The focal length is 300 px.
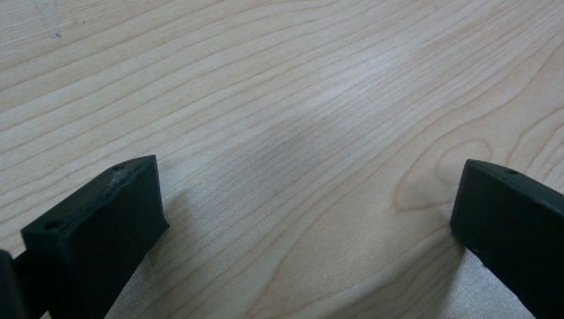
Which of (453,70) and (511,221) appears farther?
(453,70)

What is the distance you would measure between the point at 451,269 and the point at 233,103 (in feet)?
0.31

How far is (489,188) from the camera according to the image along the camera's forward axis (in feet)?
0.24

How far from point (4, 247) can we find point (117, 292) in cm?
5.5

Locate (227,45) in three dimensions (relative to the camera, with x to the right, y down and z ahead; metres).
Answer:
(-0.023, -0.049, 0.127)

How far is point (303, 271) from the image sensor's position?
0.297 feet

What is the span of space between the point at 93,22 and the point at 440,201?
16.2cm

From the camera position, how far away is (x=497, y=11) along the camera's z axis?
138 mm

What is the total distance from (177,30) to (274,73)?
0.05 metres

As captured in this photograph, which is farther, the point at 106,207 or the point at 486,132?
the point at 486,132

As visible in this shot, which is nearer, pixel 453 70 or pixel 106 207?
pixel 106 207

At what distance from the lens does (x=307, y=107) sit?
0.377 ft

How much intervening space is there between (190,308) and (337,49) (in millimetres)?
112

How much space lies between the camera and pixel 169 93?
117 mm

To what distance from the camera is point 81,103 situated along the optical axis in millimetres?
115

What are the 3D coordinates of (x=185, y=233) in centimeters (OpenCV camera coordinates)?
(-3.1, 2.4, 9.5)

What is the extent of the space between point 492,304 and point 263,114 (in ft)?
0.31

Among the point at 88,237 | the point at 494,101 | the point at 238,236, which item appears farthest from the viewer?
the point at 494,101

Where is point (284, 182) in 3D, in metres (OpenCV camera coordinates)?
(0.001, 0.008, 0.102)

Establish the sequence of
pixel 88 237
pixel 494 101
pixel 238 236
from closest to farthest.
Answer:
1. pixel 88 237
2. pixel 238 236
3. pixel 494 101

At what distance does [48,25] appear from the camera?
0.13 m

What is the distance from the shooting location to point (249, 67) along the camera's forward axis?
4.83 inches

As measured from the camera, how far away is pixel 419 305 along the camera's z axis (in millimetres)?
87
